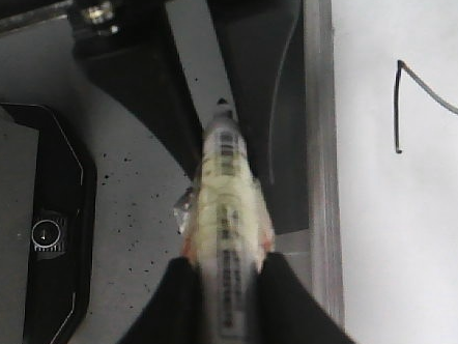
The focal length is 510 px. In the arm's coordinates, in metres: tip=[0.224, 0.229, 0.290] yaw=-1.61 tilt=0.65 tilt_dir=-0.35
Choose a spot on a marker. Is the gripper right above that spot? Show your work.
Marker: at (227, 200)
Where the gripper would land: (232, 295)
Offset right in the image ≈ 0.001 m
Offset up in the image ≈ 0.023 m
Image right, in the arm's axes = (cos(yaw), sin(yaw)) = (cos(-1.61), sin(-1.61)) = (-0.039, -0.999)
Image up, in the arm's axes = (-sin(yaw), cos(yaw)) = (0.999, -0.039)
Move = offset right · image right + offset up · image up = 0.001 · (-0.039, -0.999) + 0.023 · (0.999, -0.039) = (0.023, -0.002) m
Goal = tip + move = (0.224, 0.229) + (0.023, -0.002) = (0.247, 0.227) m
Distance to move = √(0.023² + (-0.002)²) = 0.023 m
Lined up (within 0.02 m)? 0.023 ≥ 0.02, so no
